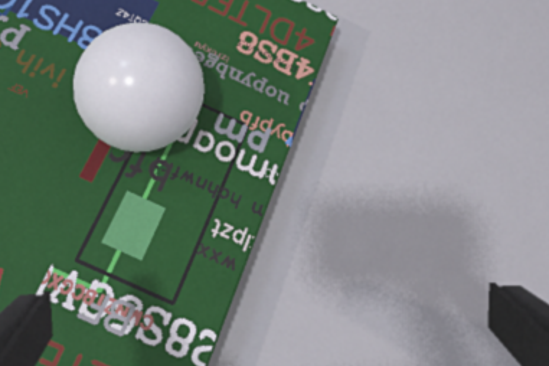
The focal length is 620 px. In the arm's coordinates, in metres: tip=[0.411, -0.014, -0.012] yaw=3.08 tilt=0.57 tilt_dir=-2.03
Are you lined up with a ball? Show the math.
Ball: pixel (139, 87)
Going straight down, the gripper lands at: (202, 329)
Gap right in the picture ≈ -0.025 m
Gap up in the picture ≈ 0.061 m
Picture right, in the arm's axes = (cos(yaw), sin(yaw)) = (cos(3.08), sin(3.08)) = (-0.998, 0.062)
Picture up, in the arm's axes = (-sin(yaw), cos(yaw)) = (-0.062, -0.998)
Move = gap right · picture right + gap up · picture up = -0.025 · (-0.998, 0.062) + 0.061 · (-0.062, -0.998) = (0.021, -0.062) m
Goal = tip + move = (0.411, -0.014) + (0.021, -0.062) = (0.432, -0.076) m
Distance to move = √(0.021² + (-0.062)²) = 0.065 m
Lined up (within 0.02 m)? 0.065 ≥ 0.02, so no
